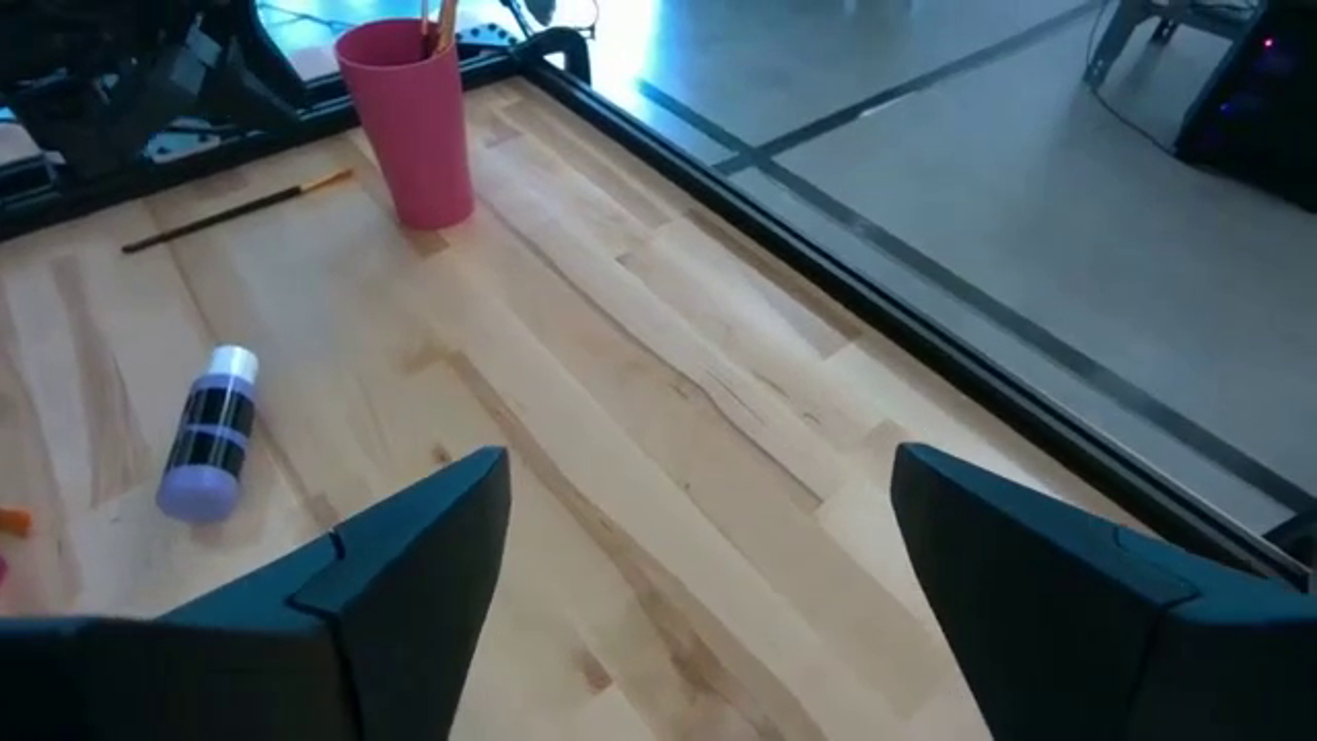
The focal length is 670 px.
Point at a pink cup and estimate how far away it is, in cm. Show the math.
Pixel: (404, 89)
Edge pixels: (370, 139), (462, 103)
Apparent size = √((462 − 370)² + (139 − 103)²) = 99 px
Real size ≈ 6.9 cm
Depth = focal length × real size ÷ apparent size = 670 × 6.9 ÷ 99 = 46.7 cm
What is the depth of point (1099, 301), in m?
1.714
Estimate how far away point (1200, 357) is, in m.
1.591
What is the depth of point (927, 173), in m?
2.068
